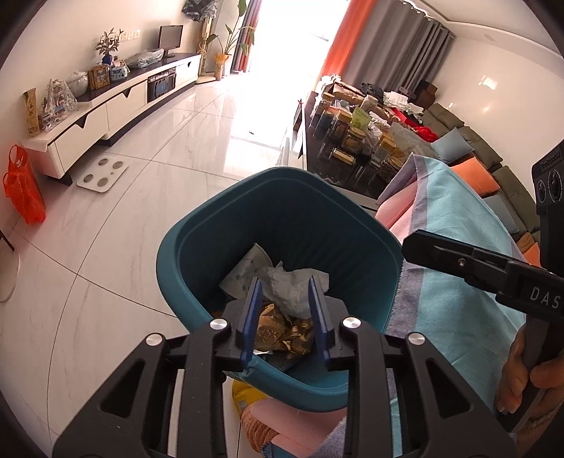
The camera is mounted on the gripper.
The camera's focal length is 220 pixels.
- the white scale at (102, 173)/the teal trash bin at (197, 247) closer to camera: teal trash bin
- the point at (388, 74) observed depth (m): 2.54
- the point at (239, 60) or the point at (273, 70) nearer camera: point at (239, 60)
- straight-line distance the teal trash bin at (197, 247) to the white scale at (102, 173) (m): 1.30
